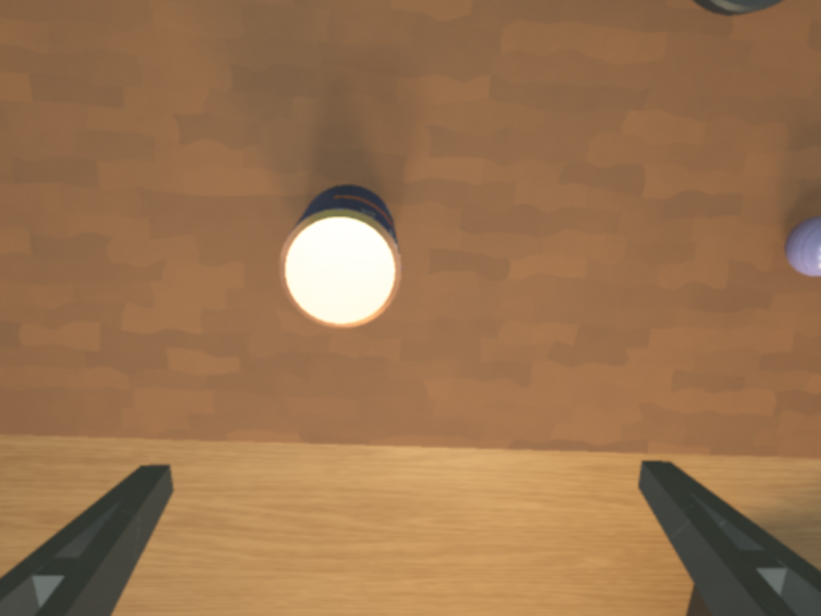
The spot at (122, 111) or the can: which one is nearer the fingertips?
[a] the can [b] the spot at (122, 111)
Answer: [a]
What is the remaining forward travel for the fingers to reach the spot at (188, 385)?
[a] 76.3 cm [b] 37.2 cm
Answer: [b]
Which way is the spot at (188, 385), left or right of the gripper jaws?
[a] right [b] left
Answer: [b]
